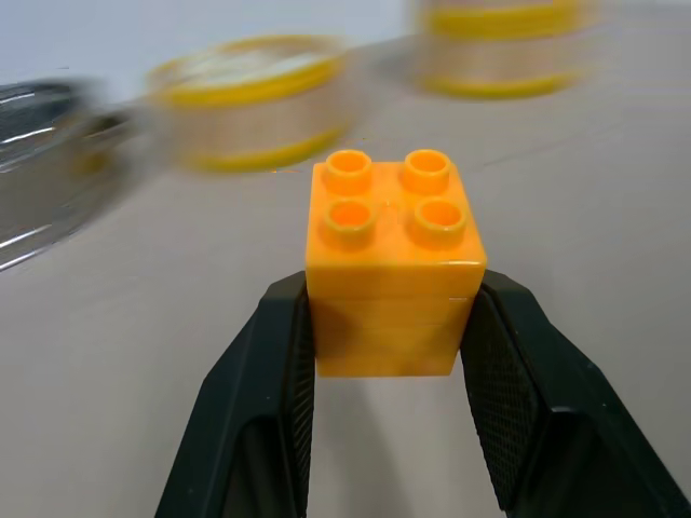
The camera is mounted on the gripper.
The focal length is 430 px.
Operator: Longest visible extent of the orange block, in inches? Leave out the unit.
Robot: 1.8
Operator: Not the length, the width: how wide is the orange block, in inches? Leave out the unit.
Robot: 1.2
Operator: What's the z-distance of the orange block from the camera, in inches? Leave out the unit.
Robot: 2.9
